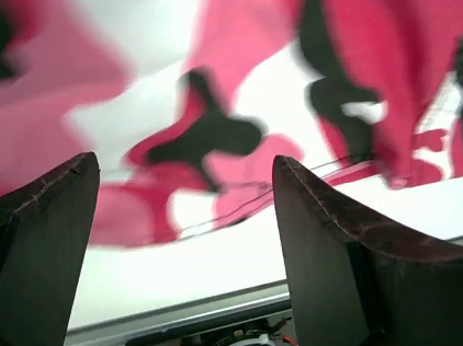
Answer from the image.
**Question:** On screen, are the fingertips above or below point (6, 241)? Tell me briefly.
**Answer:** In the picture, the fingertips are above point (6, 241).

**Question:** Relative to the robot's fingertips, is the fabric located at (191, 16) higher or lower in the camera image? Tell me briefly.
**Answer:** In the camera image, the fabric located at (191, 16) appears higher than the robot's fingertips.

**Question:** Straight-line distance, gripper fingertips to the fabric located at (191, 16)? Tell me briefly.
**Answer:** I'd put it at 0.071 metres.

